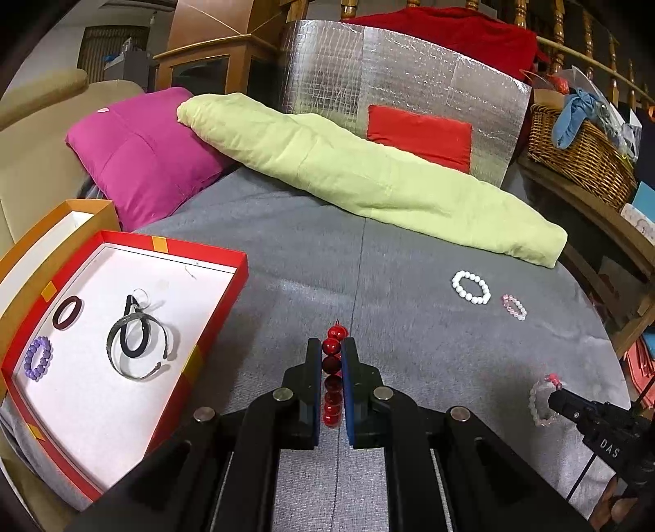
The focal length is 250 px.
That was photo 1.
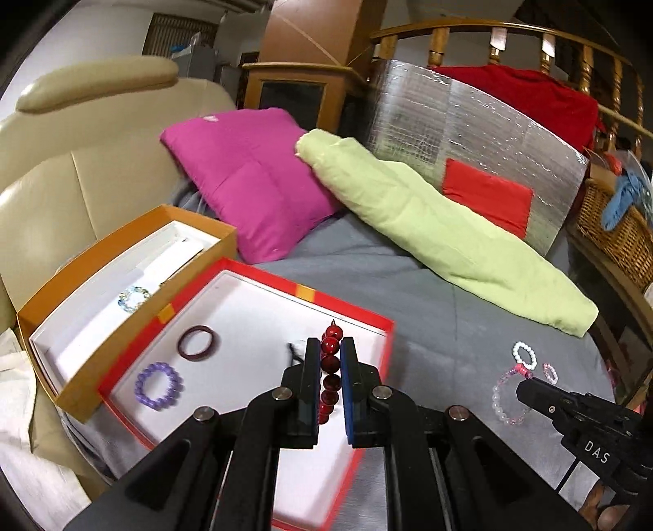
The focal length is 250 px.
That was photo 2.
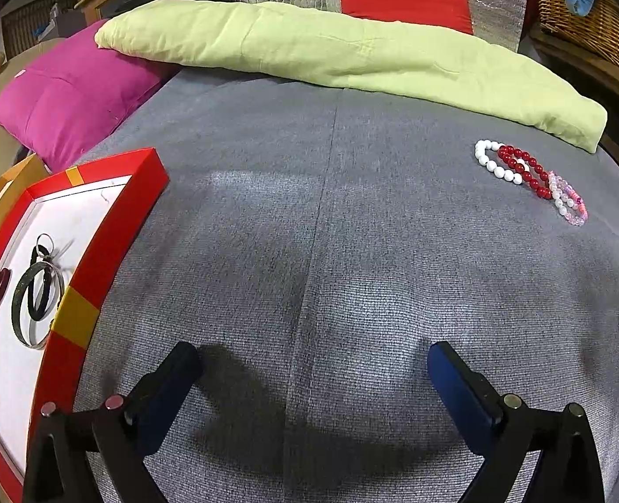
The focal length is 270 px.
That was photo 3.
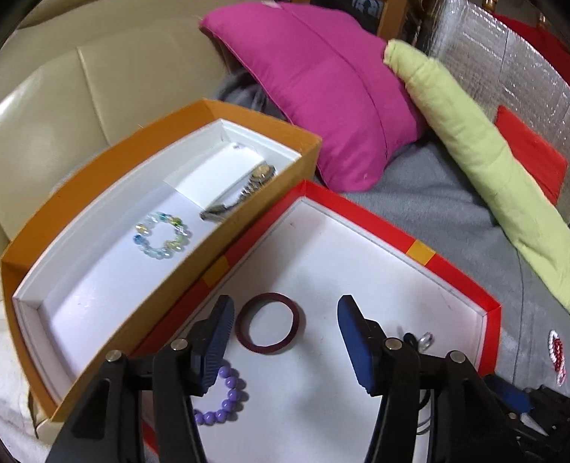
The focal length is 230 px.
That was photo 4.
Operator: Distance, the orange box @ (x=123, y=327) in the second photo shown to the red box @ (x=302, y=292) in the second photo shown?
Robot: 23.0 centimetres
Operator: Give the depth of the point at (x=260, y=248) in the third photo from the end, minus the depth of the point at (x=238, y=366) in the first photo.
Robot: 21.9 centimetres
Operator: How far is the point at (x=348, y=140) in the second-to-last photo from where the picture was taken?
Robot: 20.9 centimetres
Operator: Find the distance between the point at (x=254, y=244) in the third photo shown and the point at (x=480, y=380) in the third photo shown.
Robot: 12.3 centimetres
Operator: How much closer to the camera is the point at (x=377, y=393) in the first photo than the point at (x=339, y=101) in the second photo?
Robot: 63.3 centimetres
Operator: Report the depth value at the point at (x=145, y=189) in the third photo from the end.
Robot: 38.7 centimetres
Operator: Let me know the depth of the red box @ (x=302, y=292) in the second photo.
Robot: 33.2 centimetres
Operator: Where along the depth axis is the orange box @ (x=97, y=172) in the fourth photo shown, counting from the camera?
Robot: 19.2 centimetres
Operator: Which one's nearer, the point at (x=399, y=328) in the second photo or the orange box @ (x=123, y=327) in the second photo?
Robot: The orange box @ (x=123, y=327) in the second photo
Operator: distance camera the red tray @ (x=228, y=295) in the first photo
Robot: 21.1 centimetres
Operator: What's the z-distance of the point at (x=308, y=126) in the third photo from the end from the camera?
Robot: 79.4 centimetres
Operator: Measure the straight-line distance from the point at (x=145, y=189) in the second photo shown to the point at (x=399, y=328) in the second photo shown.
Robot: 53.6 centimetres
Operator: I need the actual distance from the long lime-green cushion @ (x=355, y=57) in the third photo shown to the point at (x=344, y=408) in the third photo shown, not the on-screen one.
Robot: 35.3 centimetres
